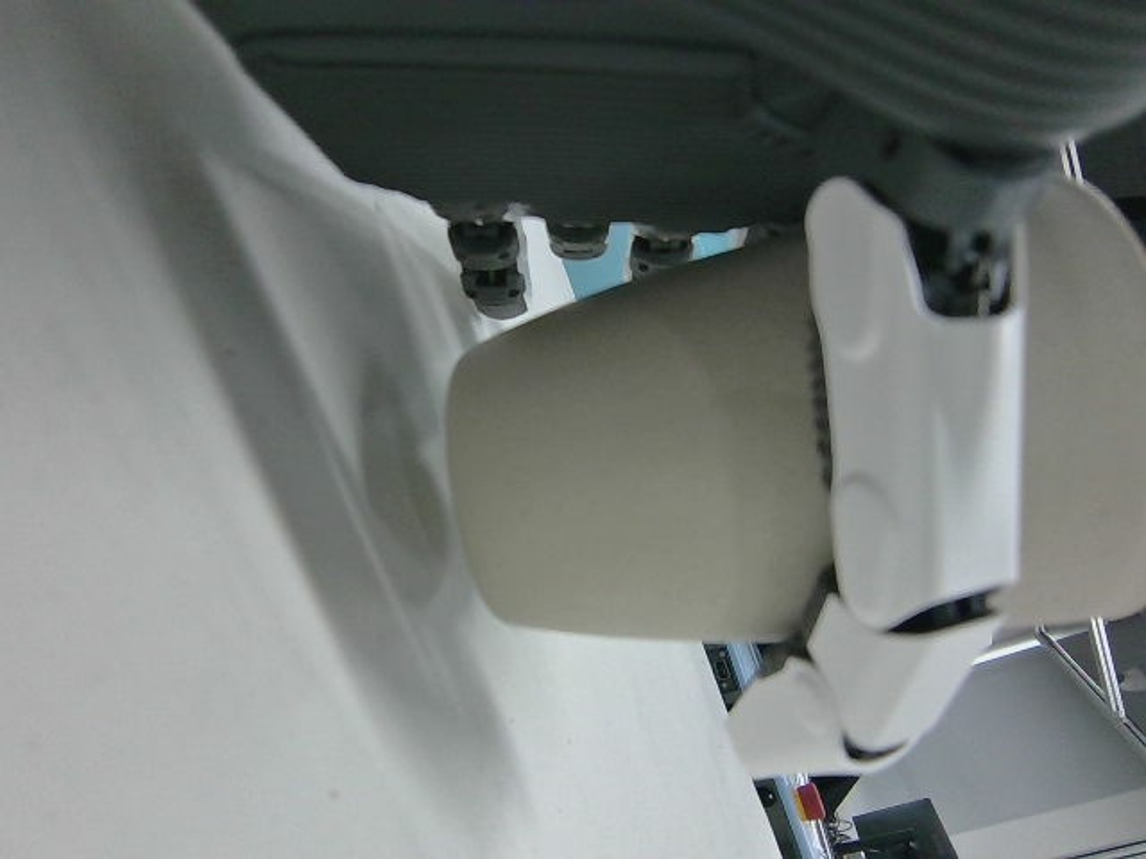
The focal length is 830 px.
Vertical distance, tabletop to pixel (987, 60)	89 millimetres
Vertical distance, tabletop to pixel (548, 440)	39 millimetres
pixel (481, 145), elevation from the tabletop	47 millimetres
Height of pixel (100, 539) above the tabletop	0 millimetres
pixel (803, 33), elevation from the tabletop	77 millimetres
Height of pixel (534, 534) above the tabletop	32 millimetres
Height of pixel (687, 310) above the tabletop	62 millimetres
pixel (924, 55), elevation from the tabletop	85 millimetres
